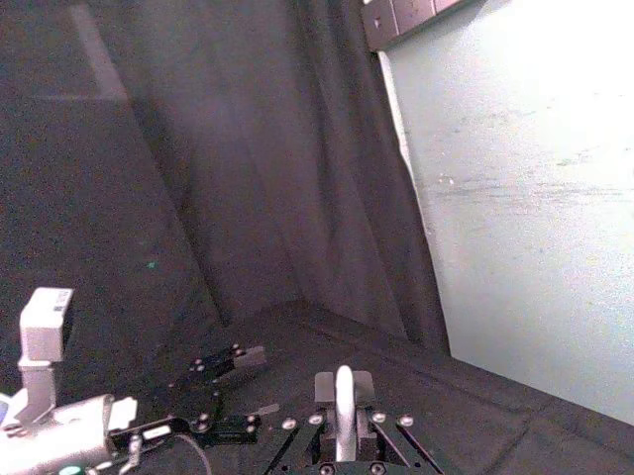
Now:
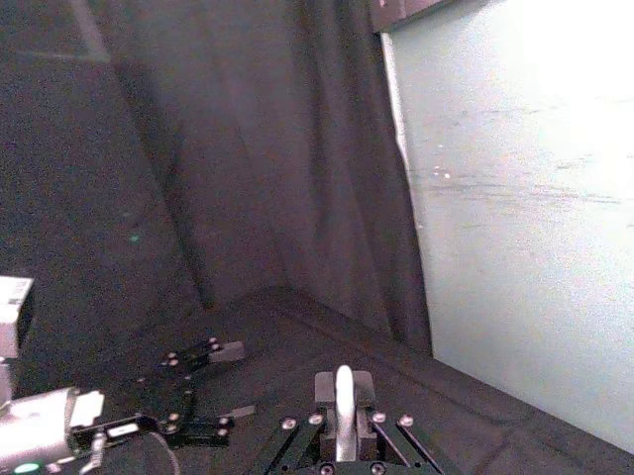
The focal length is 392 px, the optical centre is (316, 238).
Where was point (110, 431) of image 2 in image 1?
[145, 434]
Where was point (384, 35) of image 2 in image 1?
[381, 53]
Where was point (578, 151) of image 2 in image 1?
[576, 148]
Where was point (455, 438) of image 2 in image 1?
[476, 429]
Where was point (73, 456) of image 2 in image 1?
[111, 461]
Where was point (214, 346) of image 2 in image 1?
[237, 352]
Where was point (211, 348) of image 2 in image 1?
[235, 354]
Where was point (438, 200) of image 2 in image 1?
[445, 206]
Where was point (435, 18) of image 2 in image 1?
[428, 33]
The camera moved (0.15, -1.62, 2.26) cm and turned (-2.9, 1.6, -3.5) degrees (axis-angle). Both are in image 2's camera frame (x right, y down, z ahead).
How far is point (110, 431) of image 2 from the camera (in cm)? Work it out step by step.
Match in image 1: (145, 434)
Lens distortion: small
With the camera's turn undone = (145, 434) rotated by (2.9, -1.6, 3.5) degrees = (125, 401)
Shift in y = 401 − 431 = -30 px
Pixels from centre = 401 − 238 = 163 px
Depth = (focal length × move down − pixels from centre × move ahead) / shift = (392 × (-1.62) − 163 × 2.26) / (-30) = (-635.04 − 368.38) / (-30) = -1003.42 / (-30) = 33.4 cm
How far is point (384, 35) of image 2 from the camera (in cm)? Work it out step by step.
Match in image 1: (381, 53)
Lens distortion: small
With the camera's turn undone = (381, 53) rotated by (2.9, -1.6, 3.5) degrees = (383, 33)
Shift in y = 33 − 35 = -2 px, too small to triangulate
Depth by eye ≈ 77.7 cm
